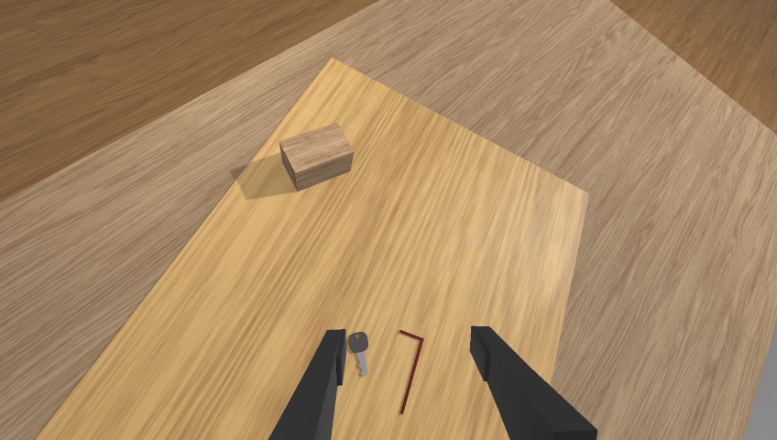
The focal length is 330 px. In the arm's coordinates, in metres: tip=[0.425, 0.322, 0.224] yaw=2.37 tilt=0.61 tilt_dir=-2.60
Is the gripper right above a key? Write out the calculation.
Key: pixel (359, 349)
Spot straight below the gripper: (353, 344)
Error right in the picture ≈ 0.006 m
Error up in the picture ≈ -0.005 m
Picture right, in the arm's axes = (cos(yaw), sin(yaw)) = (cos(2.37), sin(2.37)) = (-0.717, 0.697)
Picture up, in the arm's axes = (-sin(yaw), cos(yaw)) = (-0.697, -0.717)
Move = error right × picture right + error up × picture up = 0.006 × (-0.717, 0.697) + (-0.005) × (-0.697, -0.717) = (-0.001, 0.008) m
Goal = tip + move = (0.425, 0.322) + (-0.001, 0.008) = (0.424, 0.330) m
Distance to move = √((-0.001)² + 0.008²) = 0.008 m
Lined up (within 0.02 m)? 0.008 < 0.02, so yes
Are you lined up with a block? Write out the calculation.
Block: pixel (316, 156)
Spot straight below the gripper: (353, 344)
Error right in the picture ≈ -0.050 m
Error up in the picture ≈ 0.197 m
Picture right, in the arm's axes = (cos(yaw), sin(yaw)) = (cos(2.37), sin(2.37)) = (-0.717, 0.697)
Picture up, in the arm's axes = (-sin(yaw), cos(yaw)) = (-0.697, -0.717)
Move = error right × picture right + error up × picture up = -0.050 × (-0.717, 0.697) + 0.197 × (-0.697, -0.717) = (-0.101, -0.176) m
Goal = tip + move = (0.425, 0.322) + (-0.101, -0.176) = (0.324, 0.146) m
Distance to move = √((-0.101)² + (-0.176)²) = 0.203 m
Lined up (within 0.02 m)? 0.203 ≥ 0.02, so no
